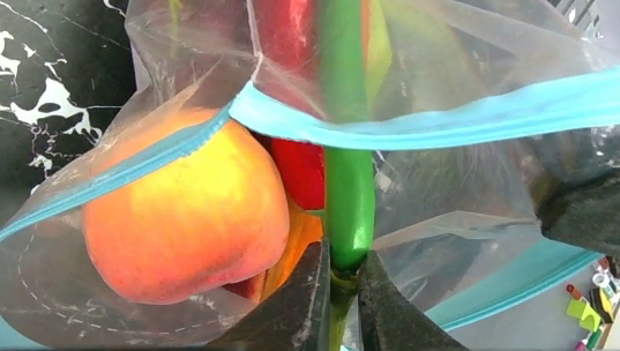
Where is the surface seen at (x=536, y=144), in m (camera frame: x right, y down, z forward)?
(0.053, -0.007, 0.114)

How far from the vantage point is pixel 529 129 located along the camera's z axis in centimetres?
9.7

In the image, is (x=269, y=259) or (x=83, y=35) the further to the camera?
(x=83, y=35)

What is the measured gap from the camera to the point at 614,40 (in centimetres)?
64.6

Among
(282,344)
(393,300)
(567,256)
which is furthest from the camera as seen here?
(567,256)

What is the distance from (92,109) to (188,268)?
15.5 cm

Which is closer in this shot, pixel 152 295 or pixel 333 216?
pixel 333 216

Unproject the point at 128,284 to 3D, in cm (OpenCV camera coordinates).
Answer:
(-6.0, 3.6, 17.0)

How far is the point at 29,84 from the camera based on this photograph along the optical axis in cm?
26.4

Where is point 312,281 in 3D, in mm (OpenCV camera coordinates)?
(1, 23, 109)

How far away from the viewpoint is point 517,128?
0.098 metres

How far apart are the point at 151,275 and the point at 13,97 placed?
0.152 metres

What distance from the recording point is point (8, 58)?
0.844 feet

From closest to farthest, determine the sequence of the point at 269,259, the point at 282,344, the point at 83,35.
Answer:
the point at 282,344 < the point at 269,259 < the point at 83,35

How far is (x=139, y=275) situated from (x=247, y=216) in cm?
4.0

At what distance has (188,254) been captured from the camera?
166 mm

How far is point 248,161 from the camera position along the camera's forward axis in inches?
6.91

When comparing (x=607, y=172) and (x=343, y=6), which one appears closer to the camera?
(x=607, y=172)

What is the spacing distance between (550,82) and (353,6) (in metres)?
0.064

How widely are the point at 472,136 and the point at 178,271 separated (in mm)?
108

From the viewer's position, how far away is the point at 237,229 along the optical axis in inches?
6.69

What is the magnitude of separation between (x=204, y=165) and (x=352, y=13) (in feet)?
0.223

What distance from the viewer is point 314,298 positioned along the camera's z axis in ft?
0.323
